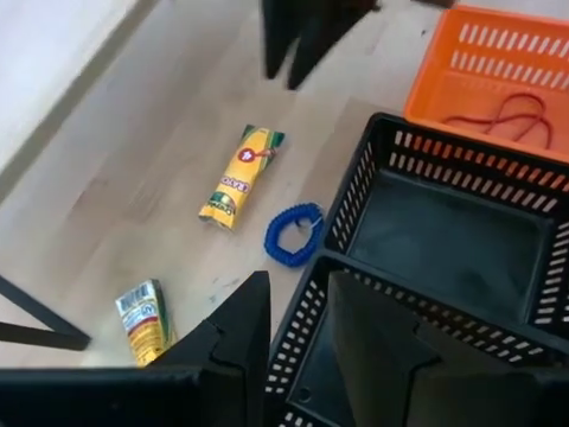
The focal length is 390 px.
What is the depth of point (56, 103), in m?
0.202
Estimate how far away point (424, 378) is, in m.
0.056
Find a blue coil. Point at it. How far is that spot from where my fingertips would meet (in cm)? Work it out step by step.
Where the fingertips would meet: at (296, 284), depth ≈ 11.0 cm
Blue coil: at (307, 211), depth ≈ 30.3 cm
Ahead = object depth - fingertip depth = 30.3 - 11.0 = 19.3 cm
Right of the fingertips ≈ 2.6 cm
Down from the fingertips ≈ -2.4 cm
Straight-line distance = sqrt(ahead^2 + right^2 + down^2) = sqrt(19.3^2 + 2.6^2 + (-2.4)^2) = 19.6 cm
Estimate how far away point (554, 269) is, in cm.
24.7
